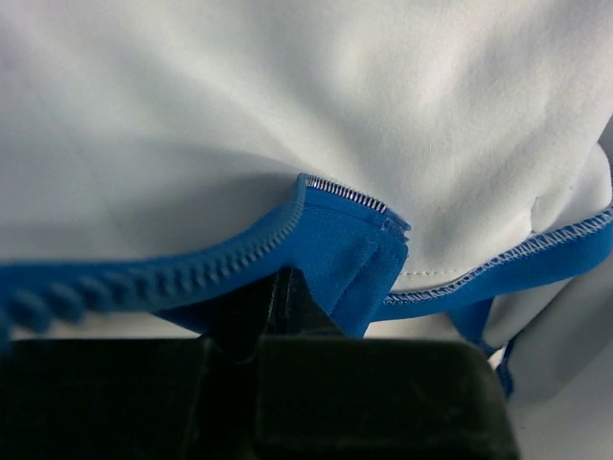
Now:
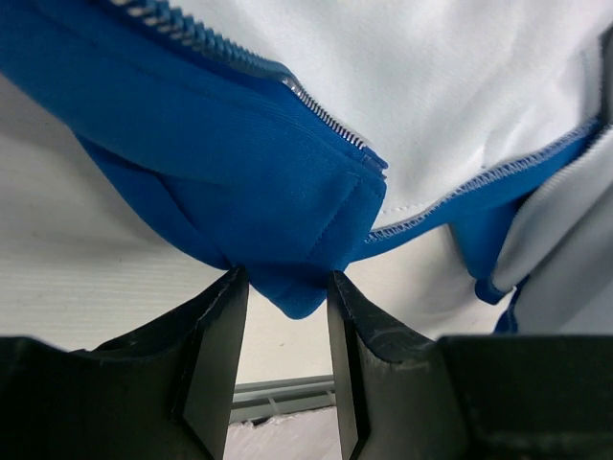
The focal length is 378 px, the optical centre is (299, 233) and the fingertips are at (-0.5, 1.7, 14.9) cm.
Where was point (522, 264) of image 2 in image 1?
[513, 321]
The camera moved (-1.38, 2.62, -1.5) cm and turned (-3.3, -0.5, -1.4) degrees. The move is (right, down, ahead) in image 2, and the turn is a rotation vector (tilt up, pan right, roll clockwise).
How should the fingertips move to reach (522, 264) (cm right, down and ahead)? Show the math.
Same point in image 1: (513, 321)
Lens distortion: small
Corrected for the turn = (513, 321) rotated by (3.3, 0.5, 1.4) degrees = (513, 304)
Parallax in y = 304 - 264 = 40 px
Pixels from centre = 304 - 233 = 71 px
Depth = (focal length * move down - pixels from centre * move ahead) / parallax = (378 * 2.62 - 71 * (-1.5)) / 40 = (990.36 - (-106.5)) / 40 = 1096.86 / 40 = 27.4 cm
Right of the camera ≈ 16.4 cm
Down from the camera ≈ 2.2 cm
Offset = (right, down, depth) - fingertips = (16.4, 2.2, 27.4) - (-0.5, 1.7, 14.9) = (16.9, 0.5, 12.5) cm
Between the fingers? no
